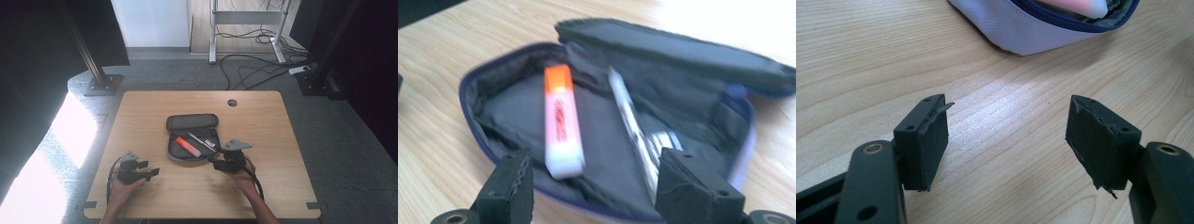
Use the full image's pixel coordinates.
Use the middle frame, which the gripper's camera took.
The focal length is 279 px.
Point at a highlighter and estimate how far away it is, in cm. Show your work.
Position in the image: (561, 120)
Edge pixels: (545, 121), (577, 120)
Span in pixels = sqrt((577 - 545)**2 + (121 - 120)**2) = 32 px
Actual span ~ 2.4 cm
Distance = focal length * actual span / span in pixels = 279 * 2.4 / 32 = 20.9 cm
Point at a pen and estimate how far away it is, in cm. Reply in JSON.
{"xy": [635, 128], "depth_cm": 20.2}
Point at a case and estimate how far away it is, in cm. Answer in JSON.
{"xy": [507, 109], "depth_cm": 24.5}
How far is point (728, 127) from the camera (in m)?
0.196
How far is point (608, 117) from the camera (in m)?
0.234
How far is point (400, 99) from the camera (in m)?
0.293
